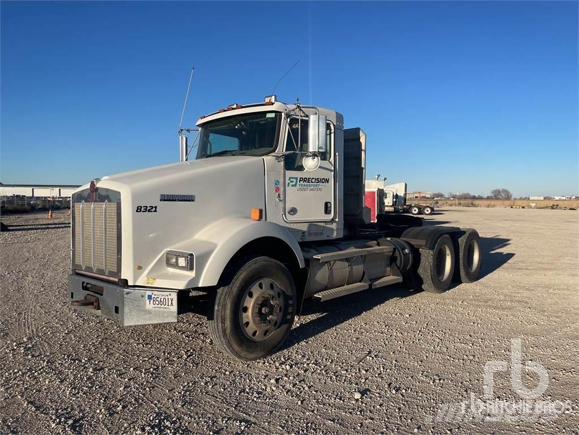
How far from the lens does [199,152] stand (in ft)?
21.0

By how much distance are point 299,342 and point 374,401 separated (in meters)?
1.67

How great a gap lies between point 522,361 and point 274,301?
2.88 m

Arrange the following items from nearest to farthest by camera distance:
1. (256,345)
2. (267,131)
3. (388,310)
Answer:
(256,345) < (267,131) < (388,310)

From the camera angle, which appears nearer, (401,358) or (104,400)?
(104,400)

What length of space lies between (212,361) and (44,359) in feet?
6.15

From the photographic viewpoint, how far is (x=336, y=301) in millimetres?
7398

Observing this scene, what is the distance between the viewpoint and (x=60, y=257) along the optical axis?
1195 cm

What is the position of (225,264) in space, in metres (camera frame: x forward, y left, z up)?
(4.37, 0.67, -0.49)

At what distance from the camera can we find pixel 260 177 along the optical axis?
5.40 metres

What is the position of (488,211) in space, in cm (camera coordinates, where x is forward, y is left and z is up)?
(5016, -2396, 71)

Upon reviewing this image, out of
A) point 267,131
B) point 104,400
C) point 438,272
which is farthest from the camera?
point 438,272

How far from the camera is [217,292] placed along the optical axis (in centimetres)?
449

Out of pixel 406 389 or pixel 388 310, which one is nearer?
pixel 406 389

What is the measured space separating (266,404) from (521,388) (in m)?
2.46

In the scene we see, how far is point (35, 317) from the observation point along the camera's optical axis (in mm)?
6207

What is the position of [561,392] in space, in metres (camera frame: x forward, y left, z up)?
(3.94, -2.57, -1.65)

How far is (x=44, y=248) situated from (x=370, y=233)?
1148 centimetres

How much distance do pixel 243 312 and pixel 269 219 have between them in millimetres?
1353

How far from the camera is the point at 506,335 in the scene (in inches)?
222

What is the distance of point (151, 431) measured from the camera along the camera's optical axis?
3.27 metres

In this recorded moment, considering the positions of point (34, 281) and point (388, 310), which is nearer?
point (388, 310)

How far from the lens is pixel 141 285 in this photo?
4.31m
